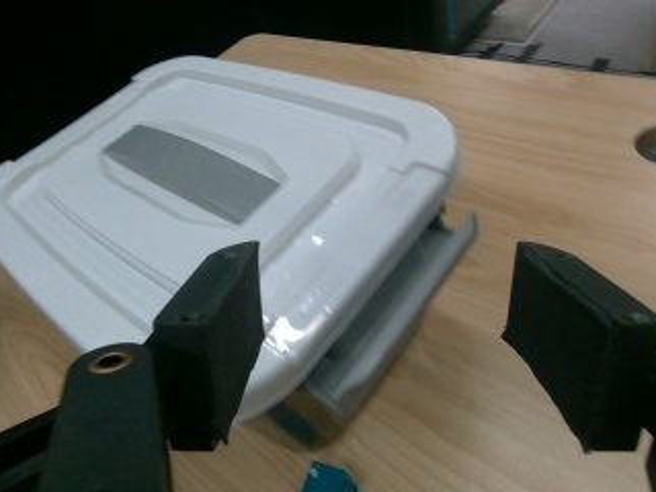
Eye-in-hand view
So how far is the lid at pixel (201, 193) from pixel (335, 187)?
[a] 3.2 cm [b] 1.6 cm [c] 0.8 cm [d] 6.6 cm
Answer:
d
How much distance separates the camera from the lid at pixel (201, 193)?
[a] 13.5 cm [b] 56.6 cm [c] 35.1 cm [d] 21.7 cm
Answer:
d
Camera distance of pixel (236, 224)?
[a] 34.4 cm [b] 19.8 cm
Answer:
b
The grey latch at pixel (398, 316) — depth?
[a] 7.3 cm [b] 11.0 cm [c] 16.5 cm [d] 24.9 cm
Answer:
c
